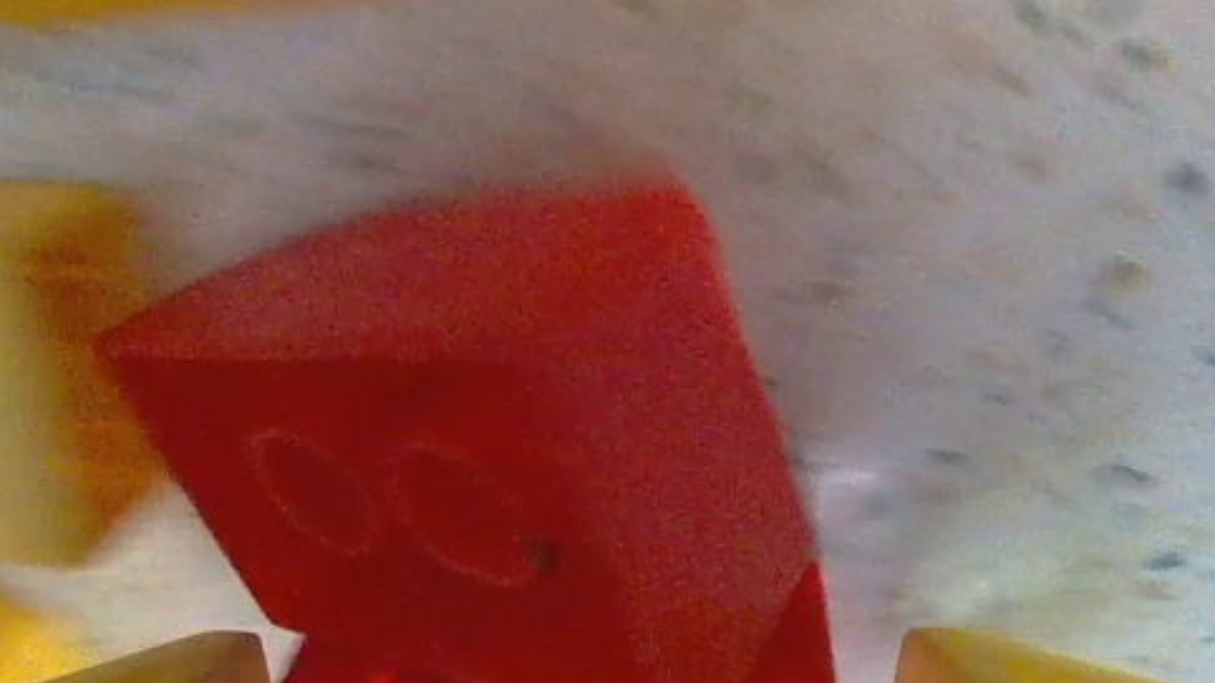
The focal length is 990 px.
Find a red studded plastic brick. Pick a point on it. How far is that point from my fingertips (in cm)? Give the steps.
Where the fingertips would meet: at (580, 681), depth ≈ 9.3 cm
Red studded plastic brick: at (470, 432), depth ≈ 6.1 cm
Ahead = object depth - fingertip depth = 6.1 - 9.3 = -3.2 cm
Right of the fingertips ≈ -0.7 cm
Down from the fingertips ≈ -2.7 cm
Total distance = sqrt(ahead^2 + right^2 + down^2) = sqrt((-3.2)^2 + (-0.7)^2 + (-2.7)^2) = 4.2 cm
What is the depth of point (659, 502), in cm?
6.7
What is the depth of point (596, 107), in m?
0.078
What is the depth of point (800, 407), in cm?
8.7
